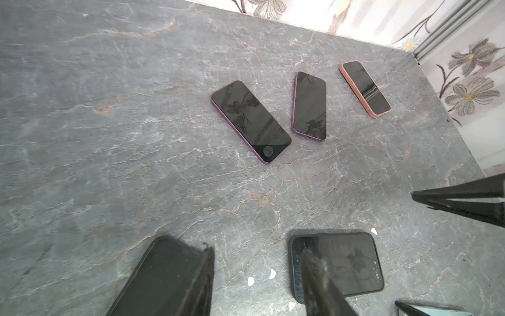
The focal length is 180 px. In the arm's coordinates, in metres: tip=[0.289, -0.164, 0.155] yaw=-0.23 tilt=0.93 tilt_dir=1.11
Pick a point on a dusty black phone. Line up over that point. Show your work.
Dusty black phone: pixel (235, 102)
Going straight down, the gripper lands at: (222, 250)
Error right in the picture ≈ 0.005 m
Error up in the picture ≈ 0.212 m
Picture right, in the arm's axes = (cos(yaw), sin(yaw)) = (cos(-0.23), sin(-0.23)) = (0.974, -0.228)
Picture up, in the arm's axes = (-sin(yaw), cos(yaw)) = (0.228, 0.974)
Move = error right · picture right + error up · picture up = 0.005 · (0.974, -0.228) + 0.212 · (0.228, 0.974) = (0.053, 0.205) m
New position = tip + move = (0.289, -0.164) + (0.053, 0.205) = (0.342, 0.041) m
Length of the move = √(0.053² + 0.205²) = 0.212 m
Lined up before moving (within 0.02 m)? 0.212 ≥ 0.02, so no
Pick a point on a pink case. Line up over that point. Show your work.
Pink case: pixel (372, 114)
Going straight down, the gripper lands at: (222, 250)
Error right in the picture ≈ 0.318 m
Error up in the picture ≈ 0.253 m
Picture right, in the arm's axes = (cos(yaw), sin(yaw)) = (cos(-0.23), sin(-0.23)) = (0.974, -0.228)
Picture up, in the arm's axes = (-sin(yaw), cos(yaw)) = (0.228, 0.974)
Move = error right · picture right + error up · picture up = 0.318 · (0.974, -0.228) + 0.253 · (0.228, 0.974) = (0.367, 0.174) m
New position = tip + move = (0.289, -0.164) + (0.367, 0.174) = (0.656, 0.010) m
Length of the move = √(0.367² + 0.174²) = 0.406 m
Lined up before moving (within 0.02 m)? 0.406 ≥ 0.02, so no
